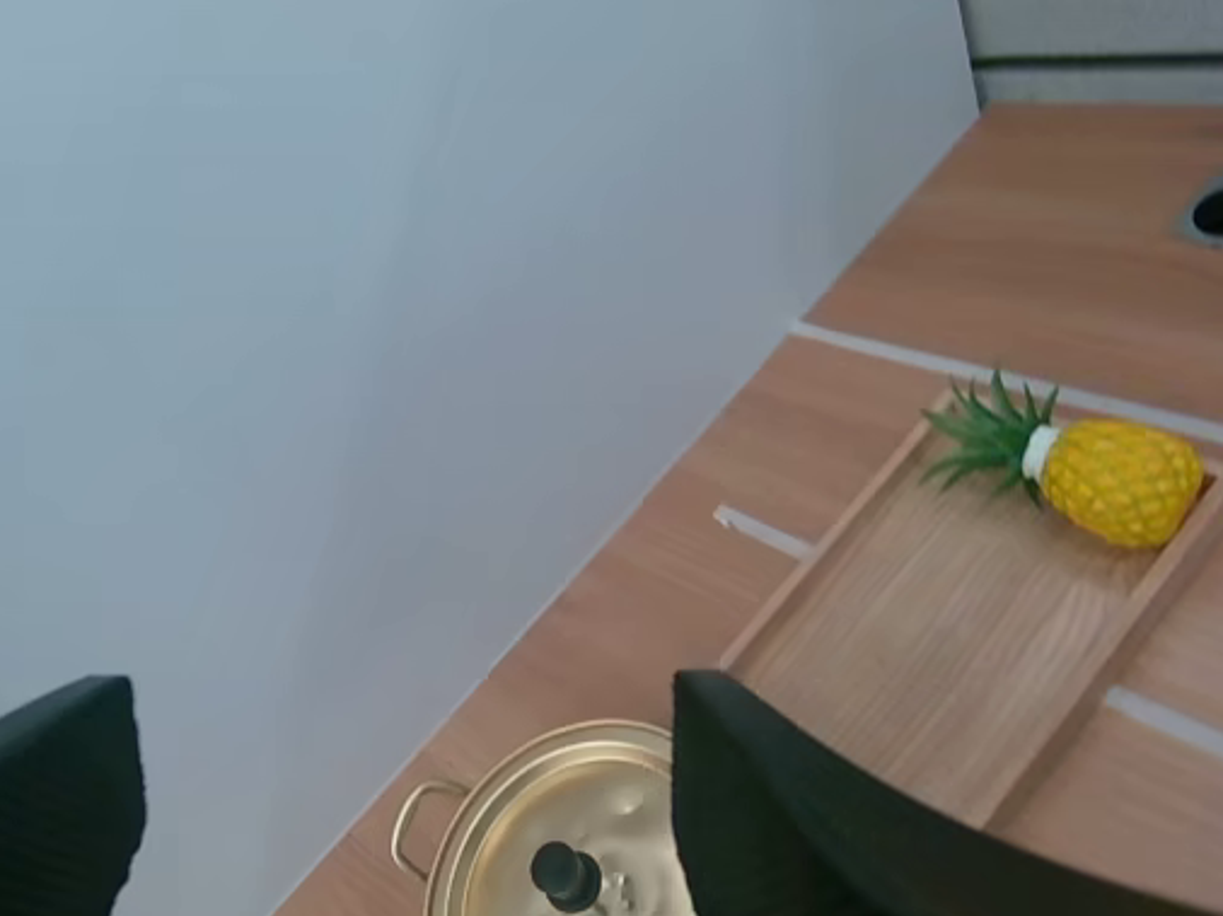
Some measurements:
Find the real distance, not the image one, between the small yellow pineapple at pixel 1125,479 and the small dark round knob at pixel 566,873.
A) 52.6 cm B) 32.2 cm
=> B)
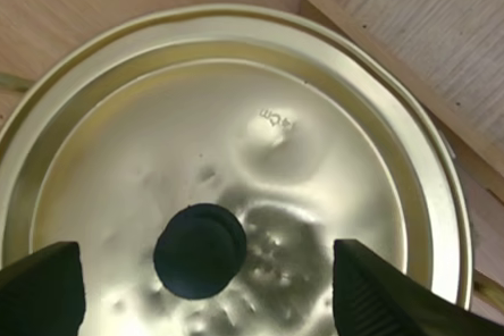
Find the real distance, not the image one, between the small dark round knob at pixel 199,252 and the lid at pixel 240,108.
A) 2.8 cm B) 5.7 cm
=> B)
